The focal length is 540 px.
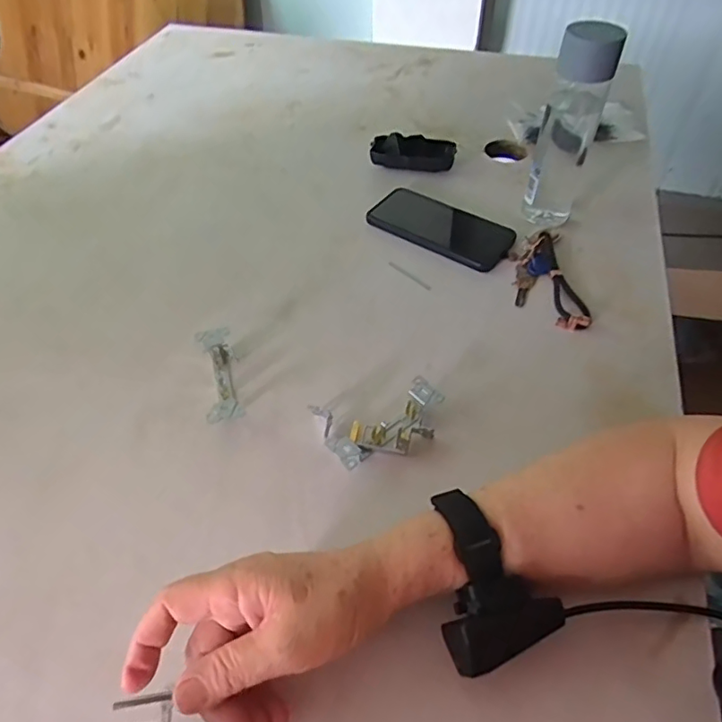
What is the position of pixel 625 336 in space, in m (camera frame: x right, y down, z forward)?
(0.260, -0.024, 0.527)

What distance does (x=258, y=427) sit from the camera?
465 millimetres

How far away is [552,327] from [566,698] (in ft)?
1.063

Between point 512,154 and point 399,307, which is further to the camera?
point 512,154

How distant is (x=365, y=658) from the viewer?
34.1 cm

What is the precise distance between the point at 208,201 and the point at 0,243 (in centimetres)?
24.2

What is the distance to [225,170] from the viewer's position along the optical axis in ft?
2.399

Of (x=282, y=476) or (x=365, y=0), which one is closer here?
(x=282, y=476)

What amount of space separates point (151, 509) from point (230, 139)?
0.572 m

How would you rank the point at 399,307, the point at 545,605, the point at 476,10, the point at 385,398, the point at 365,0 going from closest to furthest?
the point at 545,605 → the point at 385,398 → the point at 399,307 → the point at 476,10 → the point at 365,0

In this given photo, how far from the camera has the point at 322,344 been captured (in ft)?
1.712

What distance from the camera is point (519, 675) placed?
339 millimetres

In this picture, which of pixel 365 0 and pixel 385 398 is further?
pixel 365 0

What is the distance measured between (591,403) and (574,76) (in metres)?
0.371

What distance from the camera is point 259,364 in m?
0.512

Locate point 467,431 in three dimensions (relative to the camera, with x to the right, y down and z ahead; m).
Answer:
(0.093, 0.061, 0.469)

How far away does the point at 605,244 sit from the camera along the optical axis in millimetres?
658

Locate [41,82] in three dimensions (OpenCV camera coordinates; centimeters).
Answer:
(-116.1, -101.1, 195.2)

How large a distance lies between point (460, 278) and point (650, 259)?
0.240 meters

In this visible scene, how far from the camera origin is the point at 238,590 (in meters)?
0.302

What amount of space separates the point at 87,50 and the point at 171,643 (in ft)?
7.012

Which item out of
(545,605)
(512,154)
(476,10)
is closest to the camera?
(545,605)

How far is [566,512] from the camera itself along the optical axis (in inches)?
13.25
